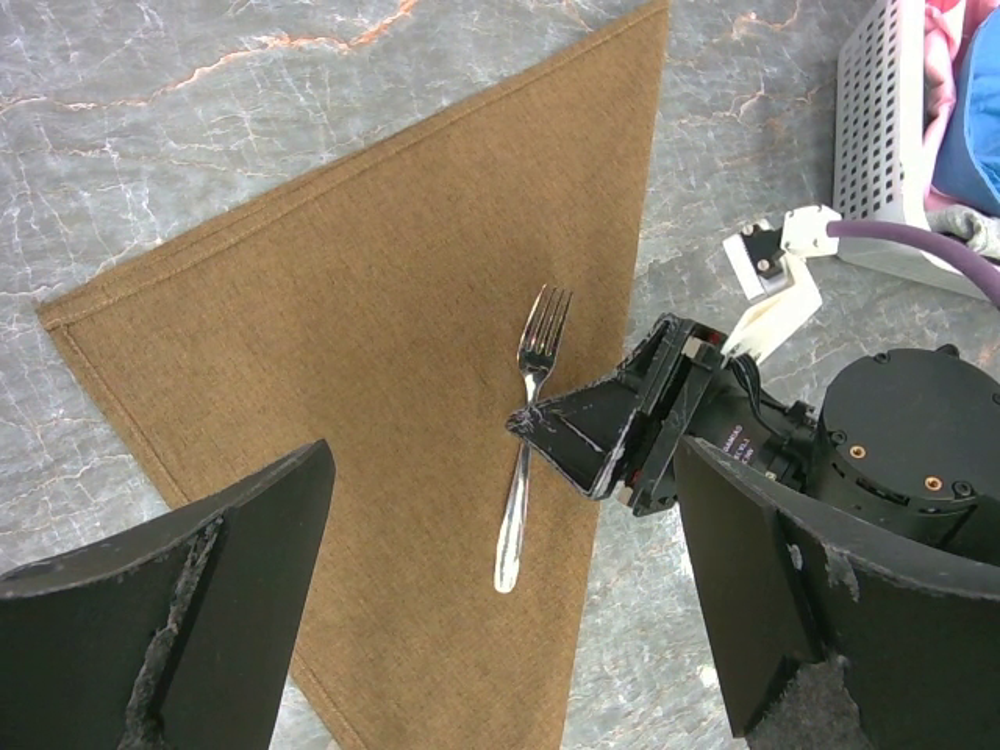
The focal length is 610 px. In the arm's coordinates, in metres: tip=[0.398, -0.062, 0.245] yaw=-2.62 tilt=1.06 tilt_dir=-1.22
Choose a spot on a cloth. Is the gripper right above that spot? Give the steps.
Cloth: at (963, 222)
Going straight down, the gripper lands at: (391, 467)
Offset right in the image ≈ 0.359 m
Offset up in the image ≈ 0.161 m
Image right, in the arm's axes = (cos(yaw), sin(yaw)) = (cos(-2.62), sin(-2.62)) = (-0.867, -0.498)
Image up, in the arm's axes = (-sin(yaw), cos(yaw)) = (0.498, -0.867)
Move = offset right × image right + offset up × image up = 0.359 × (-0.867, -0.498) + 0.161 × (0.498, -0.867) = (-0.231, -0.318) m
Target = tip + move = (0.398, -0.062) + (-0.231, -0.318) = (0.167, -0.380) m
Length of the move = √((-0.231)² + (-0.318)²) = 0.393 m
Lined up (within 0.02 m)? 0.393 ≥ 0.02, so no
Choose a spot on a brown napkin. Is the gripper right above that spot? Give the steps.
Brown napkin: at (349, 311)
Going straight down, the gripper lands at: (391, 467)
Offset right in the image ≈ -0.030 m
Offset up in the image ≈ 0.093 m
Image right, in the arm's axes = (cos(yaw), sin(yaw)) = (cos(-2.62), sin(-2.62)) = (-0.867, -0.498)
Image up, in the arm's axes = (-sin(yaw), cos(yaw)) = (0.498, -0.867)
Move = offset right × image right + offset up × image up = -0.030 × (-0.867, -0.498) + 0.093 × (0.498, -0.867) = (0.072, -0.066) m
Target = tip + move = (0.398, -0.062) + (0.072, -0.066) = (0.470, -0.128) m
Length of the move = √(0.072² + (-0.066)²) = 0.098 m
Lined up (within 0.02 m)? 0.098 ≥ 0.02, so no
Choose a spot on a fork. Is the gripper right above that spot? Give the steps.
Fork: at (542, 328)
Going straight down, the gripper lands at: (391, 467)
Offset right in the image ≈ 0.095 m
Offset up in the image ≈ 0.092 m
Image right, in the arm's axes = (cos(yaw), sin(yaw)) = (cos(-2.62), sin(-2.62)) = (-0.867, -0.498)
Image up, in the arm's axes = (-sin(yaw), cos(yaw)) = (0.498, -0.867)
Move = offset right × image right + offset up × image up = 0.095 × (-0.867, -0.498) + 0.092 × (0.498, -0.867) = (-0.037, -0.127) m
Target = tip + move = (0.398, -0.062) + (-0.037, -0.127) = (0.361, -0.189) m
Length of the move = √((-0.037)² + (-0.127)²) = 0.132 m
Lined up (within 0.02 m)? 0.132 ≥ 0.02, so no
